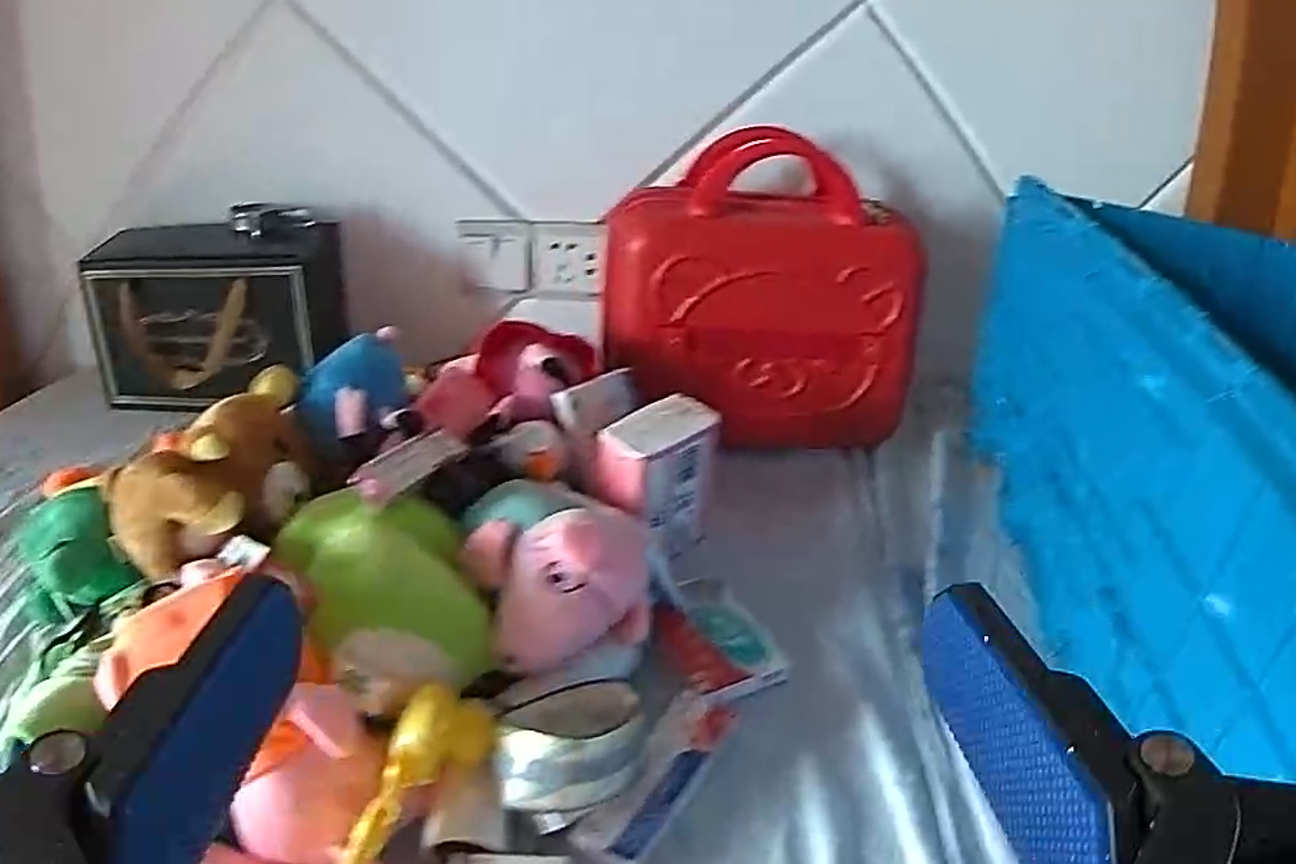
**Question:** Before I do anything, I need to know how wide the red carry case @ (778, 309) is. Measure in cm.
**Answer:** 28.8cm

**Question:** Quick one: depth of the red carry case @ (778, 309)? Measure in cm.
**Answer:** 70.2cm

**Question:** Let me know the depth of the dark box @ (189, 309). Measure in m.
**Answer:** 0.749m

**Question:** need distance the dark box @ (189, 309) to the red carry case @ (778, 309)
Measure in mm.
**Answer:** 581mm

